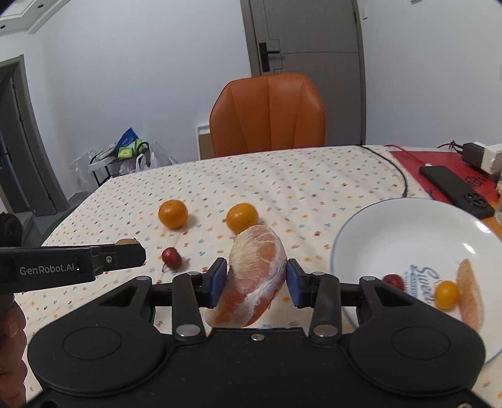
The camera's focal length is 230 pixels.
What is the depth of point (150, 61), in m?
1.52
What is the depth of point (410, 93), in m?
0.95
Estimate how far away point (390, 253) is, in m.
0.22
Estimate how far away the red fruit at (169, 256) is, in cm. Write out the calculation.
Actual size ≈ 2.8 cm
Opposite edges: (164, 249), (179, 269)
Apparent size = √((179 - 164)² + (269 - 249)²) = 25 px
Depth = focal length · actual size / apparent size = 230 · 2.8 / 25 = 25.8 cm
